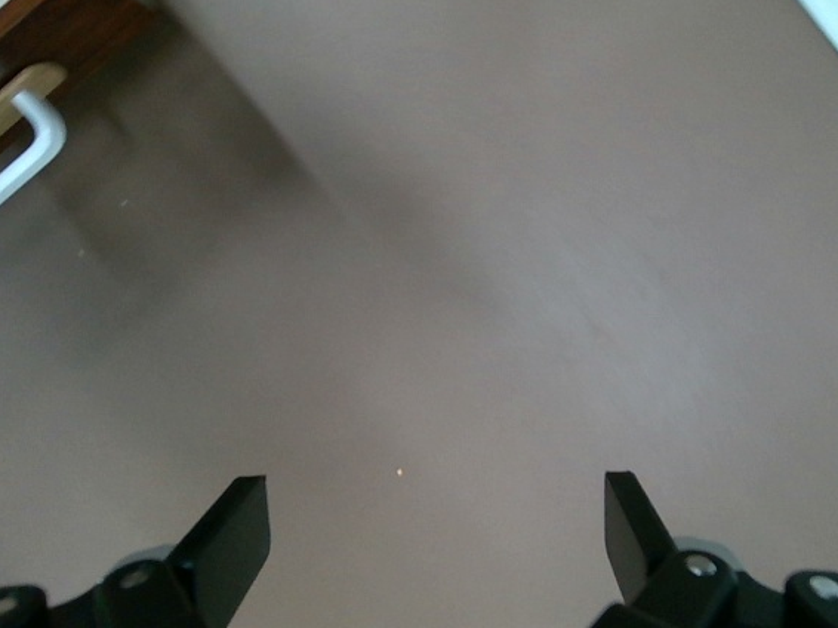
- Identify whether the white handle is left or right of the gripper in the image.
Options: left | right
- left
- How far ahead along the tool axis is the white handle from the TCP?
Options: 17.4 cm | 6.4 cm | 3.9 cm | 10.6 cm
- 17.4 cm
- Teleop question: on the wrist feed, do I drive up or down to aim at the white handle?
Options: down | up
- up
